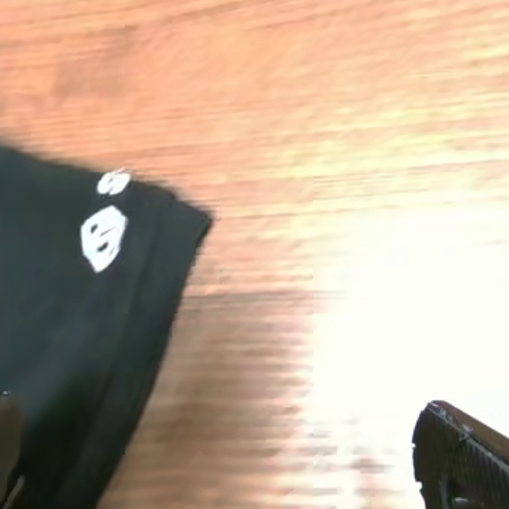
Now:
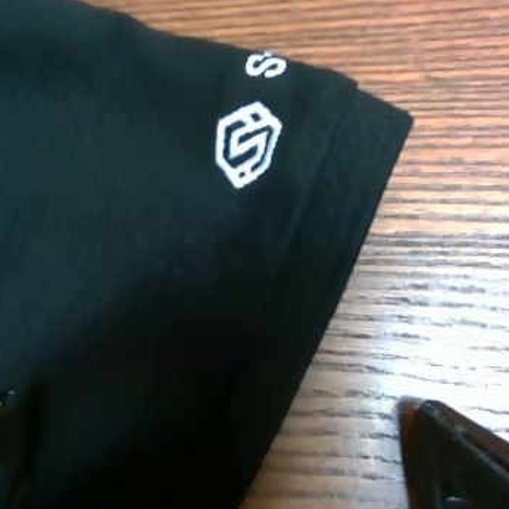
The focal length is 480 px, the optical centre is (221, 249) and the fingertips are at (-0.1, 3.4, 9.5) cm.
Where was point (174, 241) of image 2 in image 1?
[55, 312]
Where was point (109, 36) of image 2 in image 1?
[5, 165]
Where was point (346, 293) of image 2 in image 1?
[176, 340]
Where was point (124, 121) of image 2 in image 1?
[17, 229]
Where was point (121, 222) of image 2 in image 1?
[15, 303]
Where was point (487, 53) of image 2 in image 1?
[272, 162]
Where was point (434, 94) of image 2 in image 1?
[237, 193]
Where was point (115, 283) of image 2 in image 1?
[12, 347]
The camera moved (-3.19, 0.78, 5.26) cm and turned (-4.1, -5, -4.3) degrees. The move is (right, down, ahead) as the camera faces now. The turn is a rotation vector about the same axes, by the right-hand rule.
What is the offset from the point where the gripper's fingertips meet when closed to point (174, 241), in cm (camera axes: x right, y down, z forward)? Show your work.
In image 1: (55, 312)
Lens distortion: small
With the camera's turn undone = (55, 312) rotated by (4.1, 5, 4.3) degrees = (99, 266)
Shift in x = 99 − 174 = -75 px
Pixels from centre = 99 − 221 = -122 px
Depth = (focal length × move right − pixels from centre × move ahead) ÷ shift = (480 × (-3.19) − (-122) × 5.26) ÷ (-75) = (-1531.2 − (-641.72)) ÷ (-75) = -889.48 ÷ (-75) = 11.9 cm
Right of the camera = (x − centre x) × depth ÷ focal length = (174 − 221) × 11.9 ÷ 480 = -1.2 cm
Down from the camera = (y − centre y) × depth ÷ focal length = (241 − 249) × 11.9 ÷ 480 = -0.2 cm
Offset = (right, down, depth) − fingertips = (-1.2, -0.2, 11.9) − (-0.1, 3.4, 9.5) = (-1.1, -3.6, 2.4) cm
If I closed now, would that point be between the fingertips? no
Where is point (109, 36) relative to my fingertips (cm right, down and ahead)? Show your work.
In image 1: (5, 165)
Lens distortion: small
With the camera's turn undone = (5, 165) rotated by (4.1, 5, 4.3) degrees = (59, 118)
Shift in y = 118 − 36 = 82 px
Pixels from centre = 118 − 249 = -131 px
Depth = (focal length × move down − pixels from centre × move ahead) ÷ shift = (480 × 0.78 − (-131) × 5.26) ÷ 82 = (374.4 − (-689.06)) ÷ 82 = 1063.46 ÷ 82 = 13.0 cm
Right of the camera = (x − centre x) × depth ÷ focal length = (109 − 221) × 13.0 ÷ 480 = -3.0 cm
Down from the camera = (y − centre y) × depth ÷ focal length = (36 − 249) × 13.0 ÷ 480 = -5.8 cm
Offset = (right, down, depth) − fingertips = (-3.0, -5.8, 13.0) − (-0.1, 3.4, 9.5) = (-2.9, -9.2, 3.5) cm
If I closed now, would that point be between the fingertips? no
